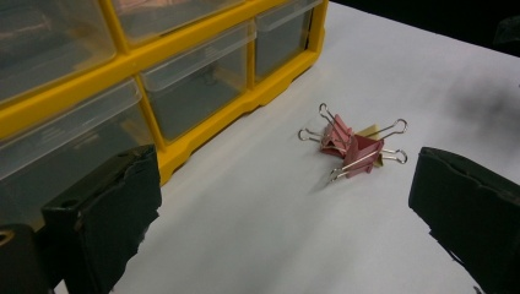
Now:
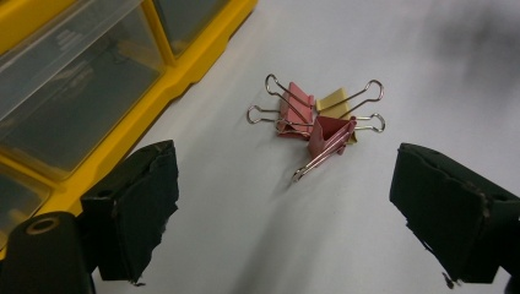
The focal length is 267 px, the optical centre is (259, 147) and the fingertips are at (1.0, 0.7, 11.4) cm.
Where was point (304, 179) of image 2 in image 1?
[337, 183]
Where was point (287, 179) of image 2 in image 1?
[324, 181]
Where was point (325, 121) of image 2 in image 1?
[360, 139]
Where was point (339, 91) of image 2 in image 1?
[372, 126]
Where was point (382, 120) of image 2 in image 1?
[404, 155]
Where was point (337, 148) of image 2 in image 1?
[367, 165]
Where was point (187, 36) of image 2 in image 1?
[262, 73]
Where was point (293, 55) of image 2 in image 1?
[339, 99]
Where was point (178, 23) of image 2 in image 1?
[262, 62]
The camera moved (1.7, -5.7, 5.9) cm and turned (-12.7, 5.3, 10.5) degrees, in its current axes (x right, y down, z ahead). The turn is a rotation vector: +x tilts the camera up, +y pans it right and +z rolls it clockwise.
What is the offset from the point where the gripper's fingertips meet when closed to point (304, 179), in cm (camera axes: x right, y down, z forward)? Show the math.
Match in image 1: (337, 183)
Lens distortion: small
With the camera's turn undone = (337, 183) rotated by (12.7, -5.3, -10.5) degrees = (311, 111)
Shift in y = 111 - 179 = -68 px
Pixels from centre = 111 - 147 = -36 px
Depth = (focal length * move down - pixels from centre * move ahead) / shift = (267 * (-5.7) - (-36) * 5.9) / (-68) = (-1521.9 - (-212.4)) / (-68) = -1309.5 / (-68) = 19.3 cm
Right of the camera = (x - centre x) * depth / focal length = (304 - 259) * 19.3 / 267 = 3.3 cm
Down from the camera = (y - centre y) * depth / focal length = (179 - 147) * 19.3 / 267 = 2.3 cm
From the fingertips = (right, down, depth) - fingertips = (3.3, 2.3, 19.3) - (1.0, 0.7, 11.4) = (2.3, 1.6, 7.9) cm
Between the fingers? no
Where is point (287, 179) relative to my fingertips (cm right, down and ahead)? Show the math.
Match in image 1: (324, 181)
Lens distortion: small
With the camera's turn undone = (324, 181) rotated by (12.7, -5.3, -10.5) degrees = (298, 112)
Shift in y = 112 - 179 = -67 px
Pixels from centre = 112 - 147 = -35 px
Depth = (focal length * move down - pixels from centre * move ahead) / shift = (267 * (-5.7) - (-35) * 5.9) / (-67) = (-1521.9 - (-206.5)) / (-67) = -1315.4 / (-67) = 19.6 cm
Right of the camera = (x - centre x) * depth / focal length = (287 - 259) * 19.6 / 267 = 2.1 cm
Down from the camera = (y - centre y) * depth / focal length = (179 - 147) * 19.6 / 267 = 2.3 cm
From the fingertips = (right, down, depth) - fingertips = (2.1, 2.3, 19.6) - (1.0, 0.7, 11.4) = (1.1, 1.6, 8.2) cm
Between the fingers? no
